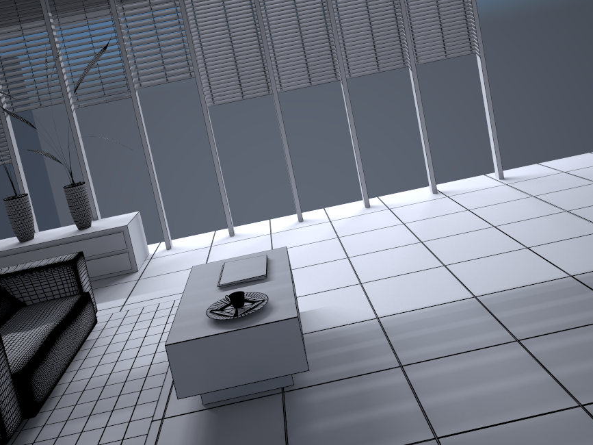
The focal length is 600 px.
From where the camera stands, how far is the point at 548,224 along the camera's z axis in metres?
4.70

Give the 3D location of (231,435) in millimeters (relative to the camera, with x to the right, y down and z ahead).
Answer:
(-293, 946, 2865)

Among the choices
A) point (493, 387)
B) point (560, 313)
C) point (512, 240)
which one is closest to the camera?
point (493, 387)

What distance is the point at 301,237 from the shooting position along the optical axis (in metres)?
5.72

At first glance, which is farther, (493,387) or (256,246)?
(256,246)

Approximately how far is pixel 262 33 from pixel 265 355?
12.3 feet

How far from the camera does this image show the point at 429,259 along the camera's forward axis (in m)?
4.48

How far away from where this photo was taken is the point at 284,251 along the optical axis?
13.2 ft

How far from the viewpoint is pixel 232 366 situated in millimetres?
3019

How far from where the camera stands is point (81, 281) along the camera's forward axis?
436cm

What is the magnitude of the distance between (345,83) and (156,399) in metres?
3.73

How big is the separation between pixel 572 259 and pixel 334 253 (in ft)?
6.02

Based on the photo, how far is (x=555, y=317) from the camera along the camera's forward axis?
3289 millimetres

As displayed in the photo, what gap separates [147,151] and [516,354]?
13.6 feet

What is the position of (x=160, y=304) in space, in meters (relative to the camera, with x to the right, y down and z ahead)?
(-1.04, 0.61, 4.71)

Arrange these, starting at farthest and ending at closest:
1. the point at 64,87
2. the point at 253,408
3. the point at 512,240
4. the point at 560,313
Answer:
the point at 64,87, the point at 512,240, the point at 560,313, the point at 253,408

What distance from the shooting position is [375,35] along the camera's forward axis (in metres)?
5.98

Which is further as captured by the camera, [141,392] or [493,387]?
[141,392]

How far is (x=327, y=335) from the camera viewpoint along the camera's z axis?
3.64 metres

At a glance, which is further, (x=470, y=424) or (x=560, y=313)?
(x=560, y=313)

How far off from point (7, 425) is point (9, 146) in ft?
11.9

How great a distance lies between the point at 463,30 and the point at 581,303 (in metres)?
3.58

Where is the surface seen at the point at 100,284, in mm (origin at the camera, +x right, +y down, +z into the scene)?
(-1759, 548, 5542)
